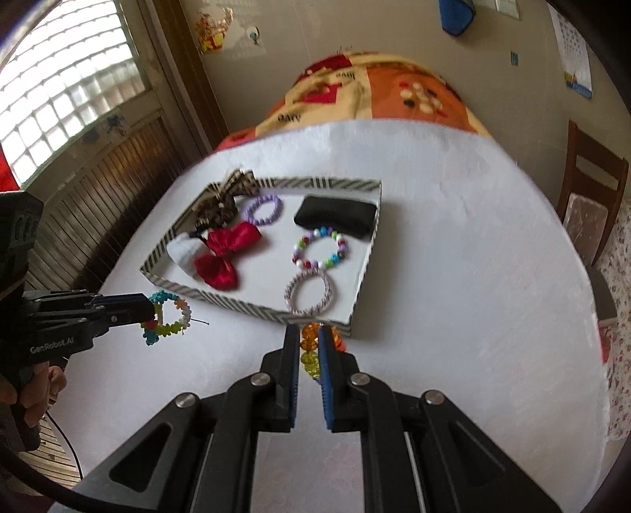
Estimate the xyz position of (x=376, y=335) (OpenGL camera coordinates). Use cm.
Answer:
(7.1, -6.5, -22.7)

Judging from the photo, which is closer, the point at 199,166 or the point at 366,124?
the point at 366,124

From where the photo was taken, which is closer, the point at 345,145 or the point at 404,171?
the point at 404,171

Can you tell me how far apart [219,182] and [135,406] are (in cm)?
41.2

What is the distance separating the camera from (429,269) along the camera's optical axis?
258mm

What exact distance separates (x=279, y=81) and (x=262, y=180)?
1.648 ft

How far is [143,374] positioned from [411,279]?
1.175 feet

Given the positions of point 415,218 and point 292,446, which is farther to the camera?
point 415,218

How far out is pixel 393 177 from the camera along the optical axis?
361mm

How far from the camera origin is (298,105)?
459 millimetres

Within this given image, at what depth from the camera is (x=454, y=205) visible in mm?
312

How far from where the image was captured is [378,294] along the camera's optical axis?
0.25 metres

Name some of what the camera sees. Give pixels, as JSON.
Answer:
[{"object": "clear multicolour bead bracelet", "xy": [310, 357]}]

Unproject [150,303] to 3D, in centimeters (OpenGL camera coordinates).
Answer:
(-12.5, -2.8, -16.6)

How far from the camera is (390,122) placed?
0.38m

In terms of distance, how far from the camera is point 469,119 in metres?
0.38

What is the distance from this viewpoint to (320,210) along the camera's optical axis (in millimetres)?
321

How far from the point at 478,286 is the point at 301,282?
214mm
